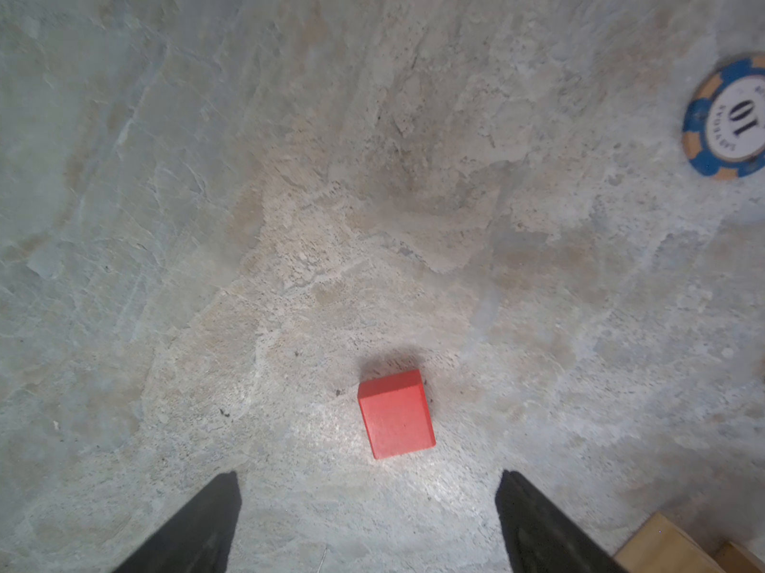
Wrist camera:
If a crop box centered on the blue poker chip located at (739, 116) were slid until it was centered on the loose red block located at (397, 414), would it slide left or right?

left

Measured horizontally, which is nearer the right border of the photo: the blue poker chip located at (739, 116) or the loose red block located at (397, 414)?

the blue poker chip

